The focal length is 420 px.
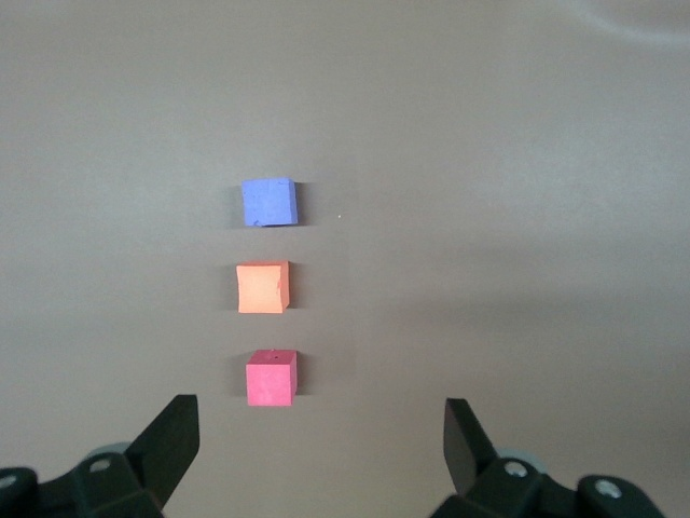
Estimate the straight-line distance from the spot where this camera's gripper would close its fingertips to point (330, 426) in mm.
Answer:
504

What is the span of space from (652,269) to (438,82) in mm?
409

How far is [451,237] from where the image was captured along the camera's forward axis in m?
0.597

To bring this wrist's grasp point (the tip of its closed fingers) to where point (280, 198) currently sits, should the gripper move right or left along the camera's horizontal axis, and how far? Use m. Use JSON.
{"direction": "left", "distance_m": 0.076}

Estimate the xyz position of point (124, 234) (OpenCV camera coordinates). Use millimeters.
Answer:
(-324, -42, 601)

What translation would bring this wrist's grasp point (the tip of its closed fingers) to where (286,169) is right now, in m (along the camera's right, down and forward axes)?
(-0.077, -0.194, 0.424)

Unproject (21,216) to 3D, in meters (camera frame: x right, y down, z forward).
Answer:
(-0.473, -0.068, 0.599)

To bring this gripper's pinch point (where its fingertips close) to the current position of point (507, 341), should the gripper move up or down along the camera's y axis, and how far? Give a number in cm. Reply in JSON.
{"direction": "down", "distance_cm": 5.2}

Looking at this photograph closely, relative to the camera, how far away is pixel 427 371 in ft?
2.036

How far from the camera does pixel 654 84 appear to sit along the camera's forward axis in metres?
0.570

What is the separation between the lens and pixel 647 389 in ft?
2.032

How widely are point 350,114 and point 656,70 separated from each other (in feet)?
1.383

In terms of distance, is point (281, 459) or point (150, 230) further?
point (281, 459)

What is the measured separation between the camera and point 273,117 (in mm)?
580

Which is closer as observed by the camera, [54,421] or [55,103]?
[55,103]

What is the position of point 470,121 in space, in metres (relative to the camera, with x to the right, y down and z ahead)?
(0.170, -0.197, 0.578)

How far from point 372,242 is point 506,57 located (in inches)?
12.26

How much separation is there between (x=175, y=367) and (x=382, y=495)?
1.227 ft

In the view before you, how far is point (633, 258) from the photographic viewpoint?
1.960 feet

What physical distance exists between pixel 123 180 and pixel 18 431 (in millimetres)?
421

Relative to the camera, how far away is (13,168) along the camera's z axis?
0.591 metres

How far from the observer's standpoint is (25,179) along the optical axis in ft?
1.944

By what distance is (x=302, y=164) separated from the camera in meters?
0.588

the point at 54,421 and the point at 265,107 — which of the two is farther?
the point at 54,421

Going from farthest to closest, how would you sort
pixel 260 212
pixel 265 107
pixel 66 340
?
pixel 66 340 → pixel 265 107 → pixel 260 212

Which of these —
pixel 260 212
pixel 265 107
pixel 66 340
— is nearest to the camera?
pixel 260 212

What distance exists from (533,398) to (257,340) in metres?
0.422
